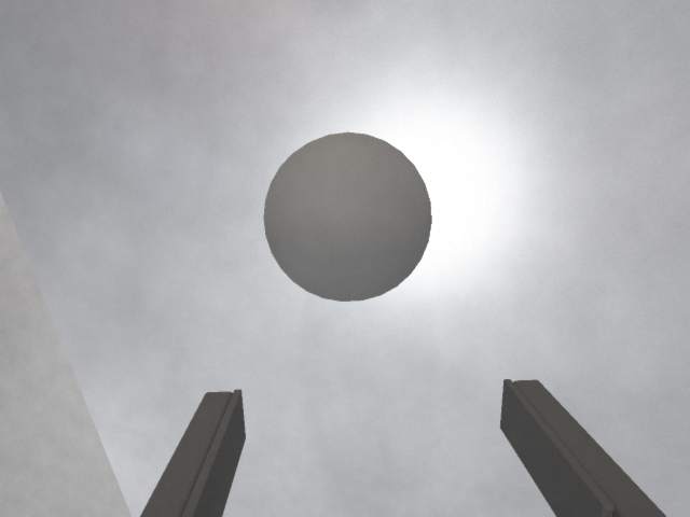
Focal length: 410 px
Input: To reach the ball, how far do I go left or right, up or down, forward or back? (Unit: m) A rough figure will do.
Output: left 0.01, up 0.05, forward 0.03
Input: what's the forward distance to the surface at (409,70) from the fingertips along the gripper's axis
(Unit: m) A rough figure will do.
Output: 0.10
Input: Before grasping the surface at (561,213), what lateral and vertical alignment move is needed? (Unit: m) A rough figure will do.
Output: right 0.09, up 0.04
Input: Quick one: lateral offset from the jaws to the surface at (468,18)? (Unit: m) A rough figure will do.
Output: right 0.05
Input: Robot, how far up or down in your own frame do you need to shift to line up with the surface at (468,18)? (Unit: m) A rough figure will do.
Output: up 0.12
